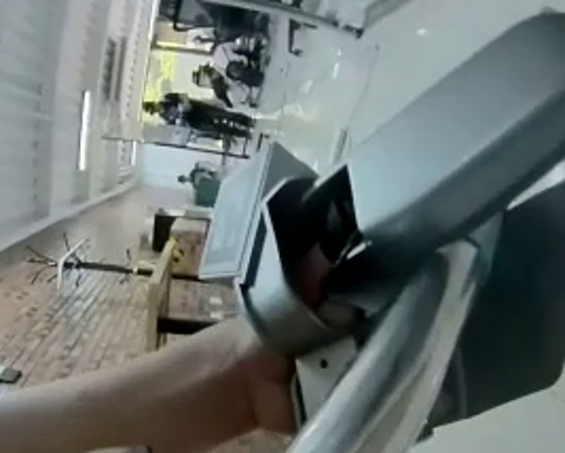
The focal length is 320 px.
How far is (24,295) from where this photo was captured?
180.8 cm

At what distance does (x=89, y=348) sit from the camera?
1.46 metres

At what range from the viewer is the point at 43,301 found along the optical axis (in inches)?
70.25

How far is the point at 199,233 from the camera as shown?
276.5 centimetres

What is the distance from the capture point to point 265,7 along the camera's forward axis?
4.429ft

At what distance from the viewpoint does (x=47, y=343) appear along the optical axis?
138.1cm

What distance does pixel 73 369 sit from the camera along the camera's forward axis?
1.26 metres

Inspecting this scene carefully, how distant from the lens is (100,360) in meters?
1.38

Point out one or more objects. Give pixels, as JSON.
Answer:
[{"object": "metal pole", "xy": [386, 396]}]
